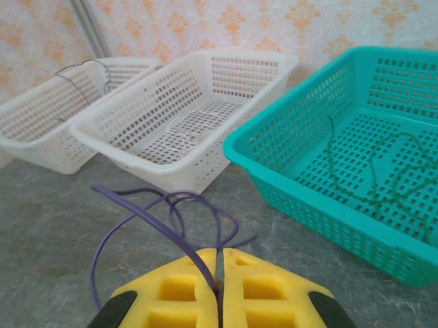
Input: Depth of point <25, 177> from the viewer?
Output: about 53.3 cm
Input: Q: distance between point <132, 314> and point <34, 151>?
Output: about 46.6 cm
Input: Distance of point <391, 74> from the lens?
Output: about 43.7 cm
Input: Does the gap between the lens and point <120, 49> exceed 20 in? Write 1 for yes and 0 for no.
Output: 1
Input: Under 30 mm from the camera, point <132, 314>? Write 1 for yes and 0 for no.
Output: 0
